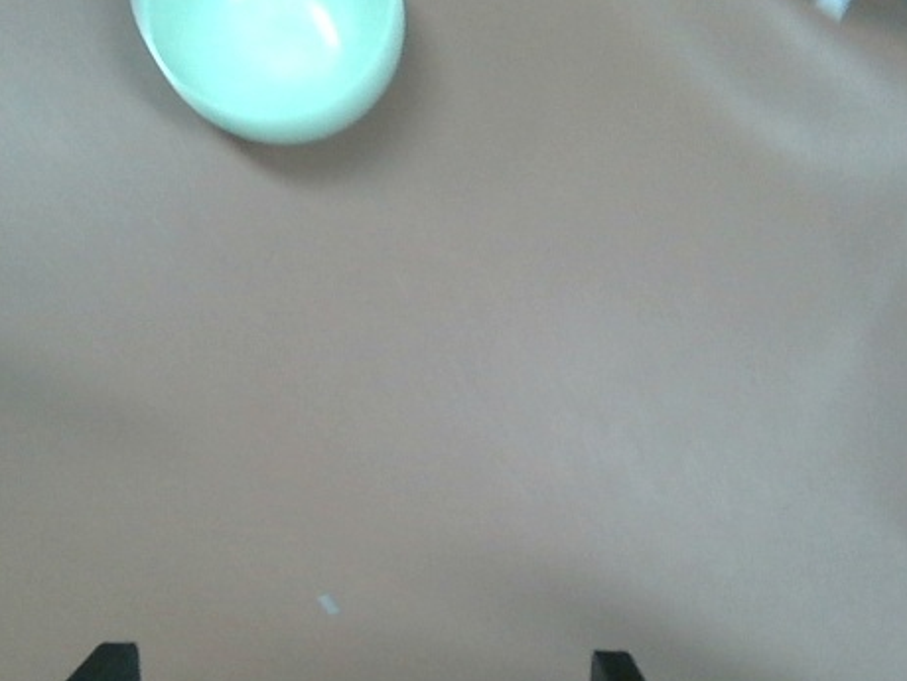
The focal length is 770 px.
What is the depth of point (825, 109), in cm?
49.5
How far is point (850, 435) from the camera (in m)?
0.516
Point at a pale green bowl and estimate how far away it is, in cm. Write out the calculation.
Pixel: (271, 18)
Edges: (140, 31), (403, 31)
Size in the image = 403 - 140 = 263 px
Actual size ~ 13.4 cm
Depth = focal length * actual size / size in the image = 770 * 13.4 / 263 = 39.2 cm
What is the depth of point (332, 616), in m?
0.476
